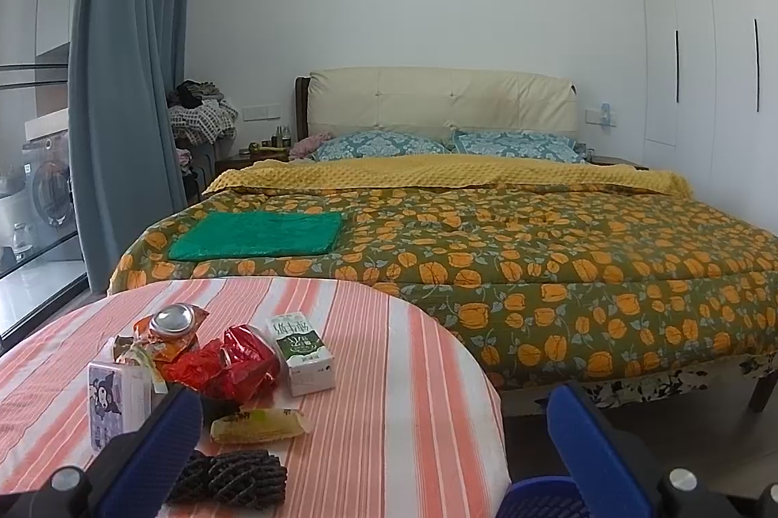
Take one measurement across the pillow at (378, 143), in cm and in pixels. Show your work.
Actual span ≈ 61.3 cm
Edges: (319, 147), (432, 140)
Span in the image = √((432 − 319)² + (147 − 140)²) = 113 px
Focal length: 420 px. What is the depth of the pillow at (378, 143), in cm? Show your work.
Distance = focal length × actual span / span in the image = 420 × 61.3 / 113 = 227.8 cm
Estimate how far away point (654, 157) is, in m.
2.298
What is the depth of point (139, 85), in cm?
169.3
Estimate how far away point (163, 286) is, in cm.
67.2
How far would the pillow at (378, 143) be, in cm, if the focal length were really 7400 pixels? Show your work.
Distance = focal length × actual span / span in the image = 7400 × 61.3 / 113 = 4014.3 cm
